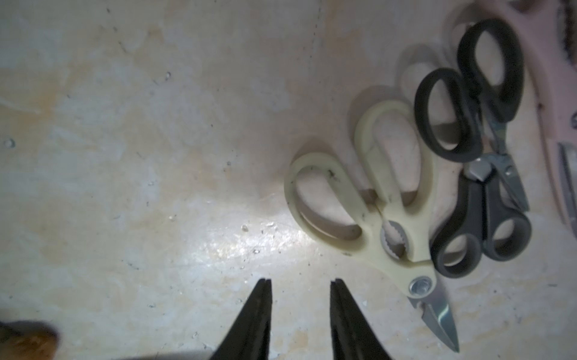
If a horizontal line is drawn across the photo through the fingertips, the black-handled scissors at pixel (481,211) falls above it.
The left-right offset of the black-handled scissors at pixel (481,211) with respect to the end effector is 0.118 m to the right.
